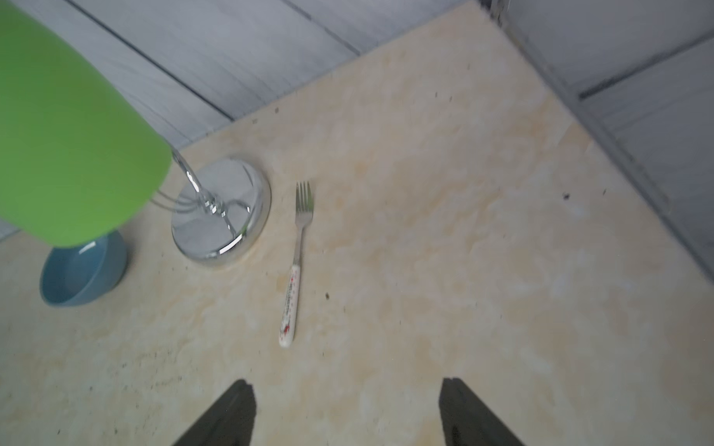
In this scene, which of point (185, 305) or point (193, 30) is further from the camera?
point (193, 30)

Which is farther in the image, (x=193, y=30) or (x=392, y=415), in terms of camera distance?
(x=193, y=30)

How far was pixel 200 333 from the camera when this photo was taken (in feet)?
0.983

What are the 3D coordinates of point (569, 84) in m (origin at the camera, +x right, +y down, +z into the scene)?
(0.237, -0.145, 0.303)

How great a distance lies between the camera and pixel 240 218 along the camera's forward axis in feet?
1.043

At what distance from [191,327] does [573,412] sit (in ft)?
1.241

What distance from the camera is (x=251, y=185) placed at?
0.333 m

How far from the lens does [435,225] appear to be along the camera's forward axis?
27.5 cm

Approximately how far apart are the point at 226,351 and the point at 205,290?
7.8 cm

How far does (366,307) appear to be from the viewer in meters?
0.266

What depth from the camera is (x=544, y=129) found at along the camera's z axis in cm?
28.1

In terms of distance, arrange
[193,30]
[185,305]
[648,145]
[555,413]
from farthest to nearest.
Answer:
[193,30], [185,305], [648,145], [555,413]

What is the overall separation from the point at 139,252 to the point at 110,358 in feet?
0.431

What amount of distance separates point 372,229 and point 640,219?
0.234 m

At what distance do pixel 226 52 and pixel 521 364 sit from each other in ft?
1.617

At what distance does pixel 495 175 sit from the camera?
0.278 meters

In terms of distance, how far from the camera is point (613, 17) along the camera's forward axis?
26.5cm

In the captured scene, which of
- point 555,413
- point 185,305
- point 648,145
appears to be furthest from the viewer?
point 185,305

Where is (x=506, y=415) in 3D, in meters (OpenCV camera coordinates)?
(0.119, 0.143, 0.208)

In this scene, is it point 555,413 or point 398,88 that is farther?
point 398,88

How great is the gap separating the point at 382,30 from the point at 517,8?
0.175 metres

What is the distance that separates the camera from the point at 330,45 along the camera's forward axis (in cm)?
39.7

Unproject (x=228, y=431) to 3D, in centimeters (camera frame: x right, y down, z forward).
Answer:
(-3.6, 5.4, 7.0)
